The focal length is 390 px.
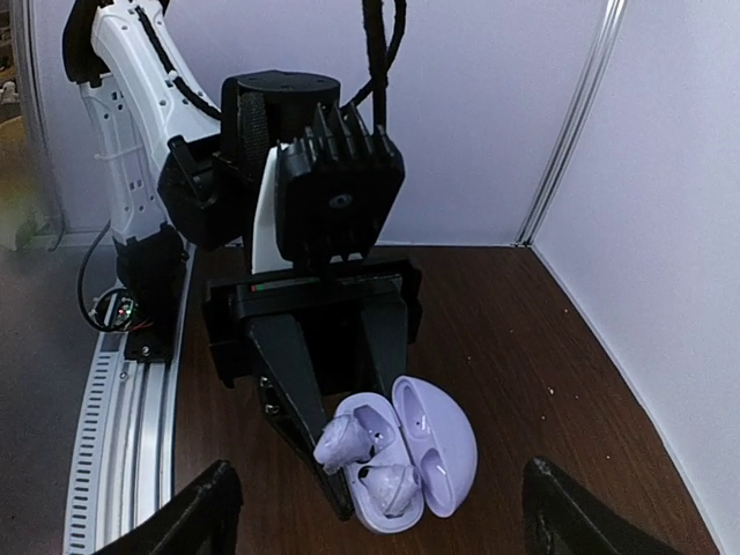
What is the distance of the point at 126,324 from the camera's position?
0.472m

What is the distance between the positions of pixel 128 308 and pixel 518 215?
807 millimetres

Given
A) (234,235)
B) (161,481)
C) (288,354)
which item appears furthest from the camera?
(161,481)

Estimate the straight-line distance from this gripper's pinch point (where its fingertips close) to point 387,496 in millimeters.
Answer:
11

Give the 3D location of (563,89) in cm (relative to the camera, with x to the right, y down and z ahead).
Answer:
(37.8, -37.3, 66.7)

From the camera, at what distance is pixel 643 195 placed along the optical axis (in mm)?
570

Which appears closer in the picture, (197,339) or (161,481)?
(161,481)

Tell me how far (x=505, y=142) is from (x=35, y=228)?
954 millimetres

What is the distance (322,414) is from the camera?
13.0 centimetres

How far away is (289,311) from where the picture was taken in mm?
152

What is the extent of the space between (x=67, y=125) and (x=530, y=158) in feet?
2.918

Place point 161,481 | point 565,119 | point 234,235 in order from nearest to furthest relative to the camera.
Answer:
point 234,235
point 161,481
point 565,119

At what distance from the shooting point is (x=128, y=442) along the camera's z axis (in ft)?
1.192

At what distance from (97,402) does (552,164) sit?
3.015 ft

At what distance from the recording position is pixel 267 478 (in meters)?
0.379

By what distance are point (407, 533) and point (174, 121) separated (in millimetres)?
444

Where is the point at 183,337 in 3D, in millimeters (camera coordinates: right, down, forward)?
(-267, 86, 497)

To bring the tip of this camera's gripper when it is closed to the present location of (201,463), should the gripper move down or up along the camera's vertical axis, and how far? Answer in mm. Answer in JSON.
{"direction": "down", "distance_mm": 154}

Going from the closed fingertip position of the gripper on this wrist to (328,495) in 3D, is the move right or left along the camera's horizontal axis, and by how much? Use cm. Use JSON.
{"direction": "left", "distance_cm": 1.8}

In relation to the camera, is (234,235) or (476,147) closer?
(234,235)

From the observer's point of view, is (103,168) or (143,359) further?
(143,359)

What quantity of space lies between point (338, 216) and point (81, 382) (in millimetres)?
491

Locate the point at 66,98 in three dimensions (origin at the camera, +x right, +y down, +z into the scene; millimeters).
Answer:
(-504, -287, 455)

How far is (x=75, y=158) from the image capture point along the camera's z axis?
52.6 centimetres

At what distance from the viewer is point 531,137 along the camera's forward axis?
72.7cm

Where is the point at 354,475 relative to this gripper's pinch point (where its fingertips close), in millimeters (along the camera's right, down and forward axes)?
(-8, 8, 19)

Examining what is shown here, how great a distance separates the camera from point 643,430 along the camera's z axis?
1.640ft
